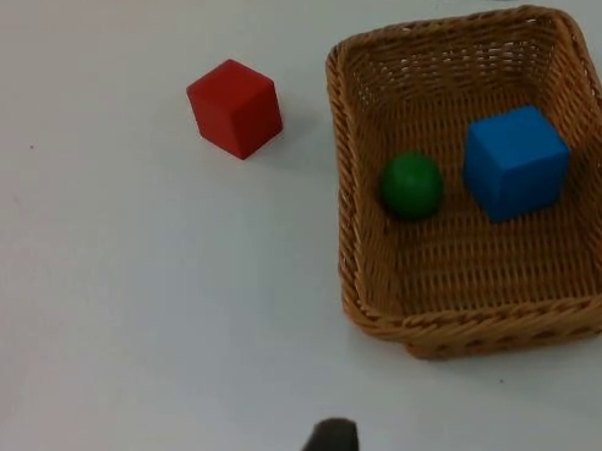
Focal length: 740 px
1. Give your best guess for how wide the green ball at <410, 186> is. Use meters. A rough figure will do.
It measures about 0.04 meters.
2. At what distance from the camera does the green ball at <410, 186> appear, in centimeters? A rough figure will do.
Maybe 49 centimeters.
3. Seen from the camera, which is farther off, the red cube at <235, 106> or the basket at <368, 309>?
The red cube sits farther back.
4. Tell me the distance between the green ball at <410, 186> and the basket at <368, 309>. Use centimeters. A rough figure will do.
Around 12 centimeters.
